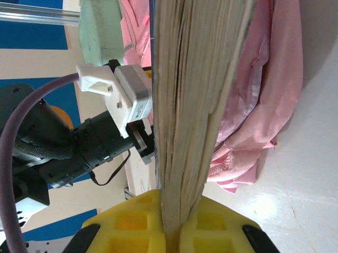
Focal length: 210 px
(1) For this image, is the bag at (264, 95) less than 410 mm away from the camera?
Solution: Yes.
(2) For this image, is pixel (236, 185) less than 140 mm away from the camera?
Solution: No.
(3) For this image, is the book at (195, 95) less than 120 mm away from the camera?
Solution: Yes.
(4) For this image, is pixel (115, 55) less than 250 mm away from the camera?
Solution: No.
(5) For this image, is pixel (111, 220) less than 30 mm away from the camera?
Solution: No.
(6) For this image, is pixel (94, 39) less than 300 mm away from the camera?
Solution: No.
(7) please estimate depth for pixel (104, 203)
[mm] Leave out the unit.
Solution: 849
